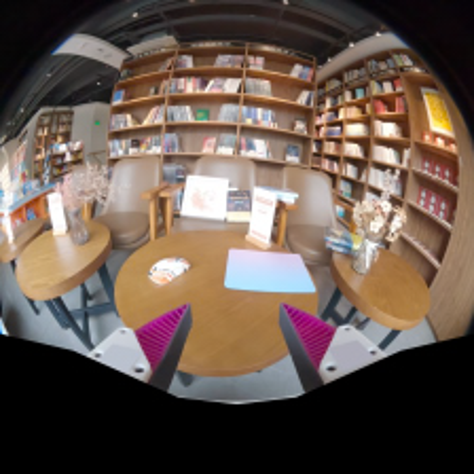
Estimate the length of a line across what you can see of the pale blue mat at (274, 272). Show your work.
True size ≈ 26.0 cm
Edge pixels: (227, 268), (310, 276)
Apparent size = √((310 - 227)² + (276 - 268)²) = 83 px
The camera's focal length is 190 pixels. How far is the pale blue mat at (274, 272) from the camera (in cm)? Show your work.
Depth = focal length × true size / apparent size = 190 × 26.0 / 83 = 59.5 cm
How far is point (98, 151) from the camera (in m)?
3.92
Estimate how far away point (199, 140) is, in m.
2.05
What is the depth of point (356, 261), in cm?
59.2
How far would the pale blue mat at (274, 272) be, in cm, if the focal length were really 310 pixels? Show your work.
Depth = focal length × true size / apparent size = 310 × 26.0 / 83 = 97.1 cm
